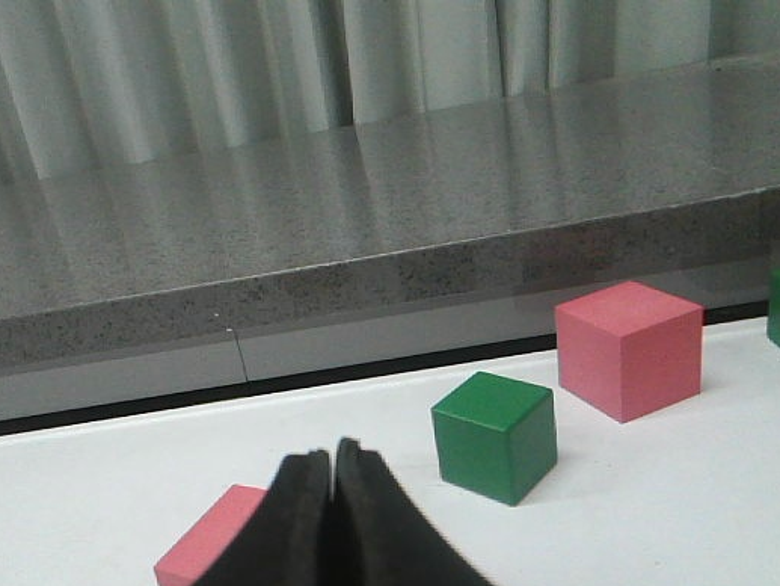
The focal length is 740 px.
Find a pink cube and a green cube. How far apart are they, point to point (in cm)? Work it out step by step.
Pink cube: pixel (628, 339), depth ≈ 43.1 cm
Green cube: pixel (495, 429), depth ≈ 38.6 cm
Gap across the image ≈ 9.8 cm
Depth gap = 43.1 − 38.6 = 4.5 cm
Total distance = √(gap across the image² + depth gap²) = √(9.8² + 4.5²) = 10.8 cm
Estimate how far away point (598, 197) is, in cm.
55.3
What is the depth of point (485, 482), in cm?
40.7
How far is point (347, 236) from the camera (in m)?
0.582
